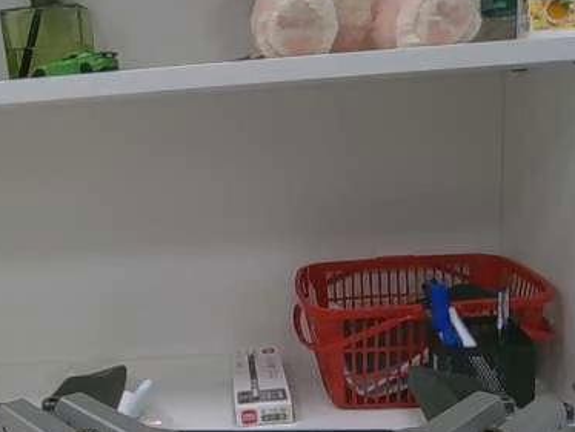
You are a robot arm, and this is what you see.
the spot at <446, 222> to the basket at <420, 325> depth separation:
6.7 inches
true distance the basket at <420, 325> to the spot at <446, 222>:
8.1 inches
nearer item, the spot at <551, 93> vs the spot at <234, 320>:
The spot at <551, 93>
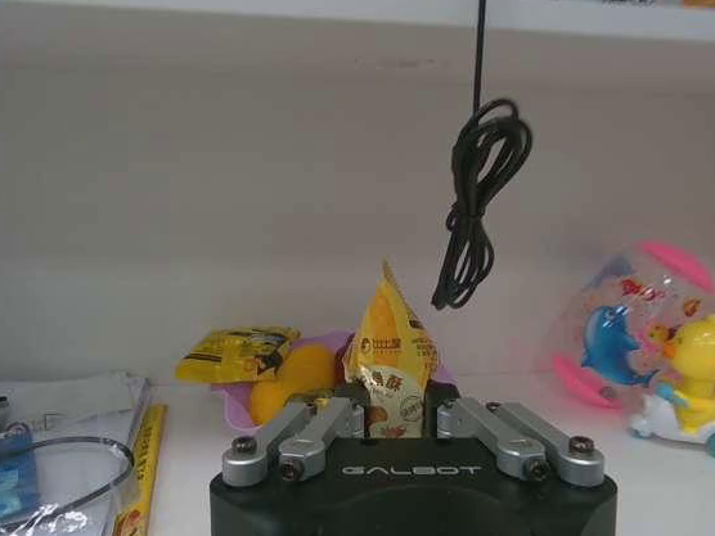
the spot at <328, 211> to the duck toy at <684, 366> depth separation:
4.1 inches
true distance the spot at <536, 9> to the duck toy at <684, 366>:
13.3 inches
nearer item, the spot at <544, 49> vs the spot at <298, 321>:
The spot at <544, 49>
